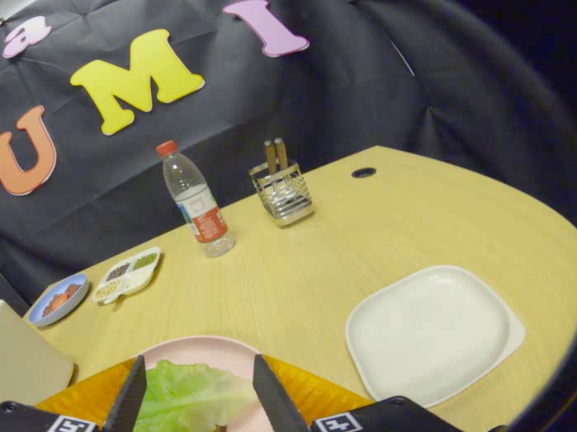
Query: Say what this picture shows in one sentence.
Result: A gripper reaches toward a piece of lettuce on a plate, with a bottle, a metal utensil holder and several dishes spread out nearby.
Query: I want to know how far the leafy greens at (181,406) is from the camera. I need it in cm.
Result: Its depth is about 13.9cm.
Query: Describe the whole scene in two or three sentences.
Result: A gripper with orange and black fingers is over a pale pink plate holding a green leaf, with an empty white dish to the right. Farther back are a clear bottle with a red cap, a metal basket holding utensils, a divided white dish of small foods and a bowl with reddish food. Behind them hangs a dark cloth decorated with large colorful letters.
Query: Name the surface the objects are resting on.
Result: They are on a light wood-toned table with a rounded edge.
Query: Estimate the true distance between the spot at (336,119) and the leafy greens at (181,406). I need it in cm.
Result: Looks like 88.1cm.
